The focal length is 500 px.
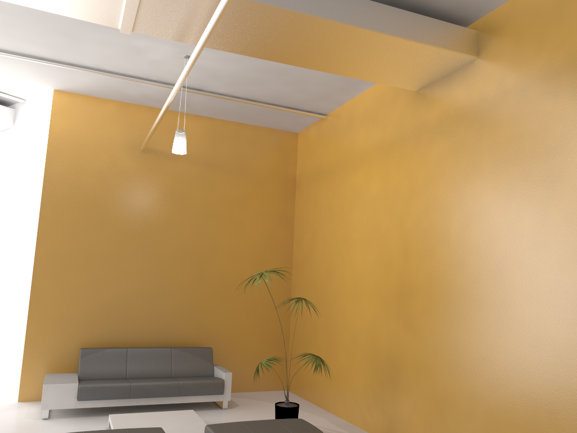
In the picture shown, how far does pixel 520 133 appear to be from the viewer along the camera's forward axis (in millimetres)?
4450

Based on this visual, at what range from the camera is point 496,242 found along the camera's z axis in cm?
458

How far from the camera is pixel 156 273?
780 centimetres

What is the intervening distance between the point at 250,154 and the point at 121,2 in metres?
4.60

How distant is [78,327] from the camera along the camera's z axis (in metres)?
7.27

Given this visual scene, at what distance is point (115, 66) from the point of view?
21.6 feet

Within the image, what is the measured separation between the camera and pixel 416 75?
5.47 metres

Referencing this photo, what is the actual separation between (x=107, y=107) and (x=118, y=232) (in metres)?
1.95

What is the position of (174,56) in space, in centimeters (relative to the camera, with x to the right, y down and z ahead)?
(-142, -199, 620)

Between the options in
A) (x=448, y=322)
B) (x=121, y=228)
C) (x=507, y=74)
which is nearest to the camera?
(x=507, y=74)

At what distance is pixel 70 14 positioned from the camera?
4.39 metres

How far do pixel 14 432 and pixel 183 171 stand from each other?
4.27m

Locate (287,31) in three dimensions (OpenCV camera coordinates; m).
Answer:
(-0.01, -1.69, 4.58)

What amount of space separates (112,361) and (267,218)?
3326mm

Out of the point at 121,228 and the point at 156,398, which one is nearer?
the point at 156,398

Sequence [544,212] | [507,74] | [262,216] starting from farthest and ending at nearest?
[262,216] → [507,74] → [544,212]

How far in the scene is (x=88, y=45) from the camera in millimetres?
6016

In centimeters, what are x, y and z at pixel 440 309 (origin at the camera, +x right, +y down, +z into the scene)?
(157, 96, 518)

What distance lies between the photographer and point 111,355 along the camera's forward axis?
704 centimetres

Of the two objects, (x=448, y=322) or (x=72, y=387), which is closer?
(x=448, y=322)

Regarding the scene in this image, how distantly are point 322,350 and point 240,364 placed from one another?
153 cm

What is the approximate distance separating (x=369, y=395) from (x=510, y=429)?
86.5 inches

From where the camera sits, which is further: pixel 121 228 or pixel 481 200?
pixel 121 228
